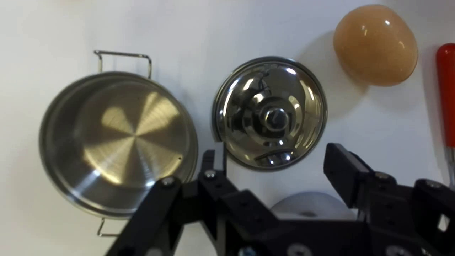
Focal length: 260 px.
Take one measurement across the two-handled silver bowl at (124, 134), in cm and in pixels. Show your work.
Physical span ≈ 9.5 cm
Opposite edges: (51, 181), (178, 102)
Span in the image = √((178 − 51)² + (181 − 102)²) = 150 px
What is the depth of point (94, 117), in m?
0.186
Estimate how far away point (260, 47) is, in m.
0.194
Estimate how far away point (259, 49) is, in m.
0.195
